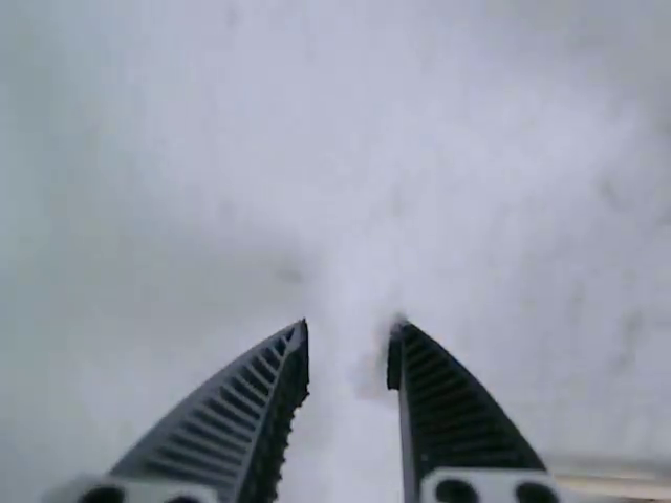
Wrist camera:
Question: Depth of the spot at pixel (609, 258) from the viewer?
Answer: around 16.0 centimeters

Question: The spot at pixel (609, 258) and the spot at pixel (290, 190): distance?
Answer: around 11.1 centimeters

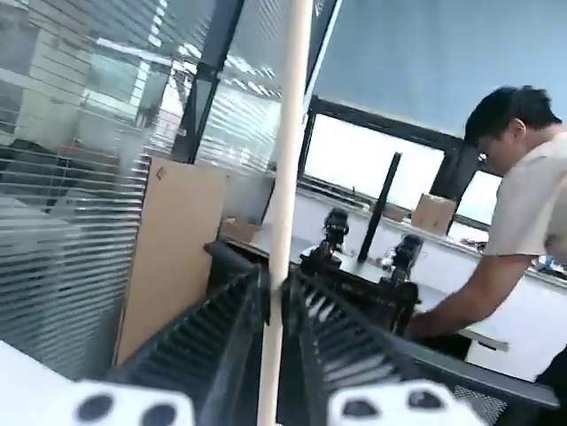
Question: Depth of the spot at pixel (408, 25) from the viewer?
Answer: around 245.0 centimeters

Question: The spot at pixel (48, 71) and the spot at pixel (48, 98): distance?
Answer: around 5.6 centimeters

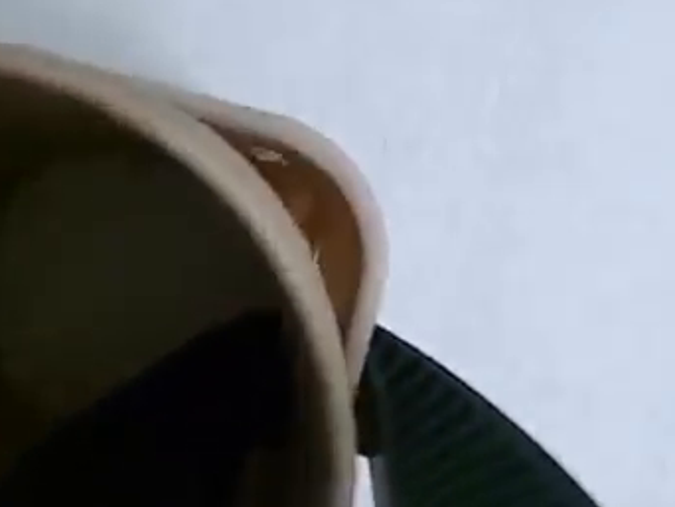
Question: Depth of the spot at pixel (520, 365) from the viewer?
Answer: around 27.6 centimeters

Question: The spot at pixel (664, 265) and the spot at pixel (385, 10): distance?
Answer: around 11.8 centimeters

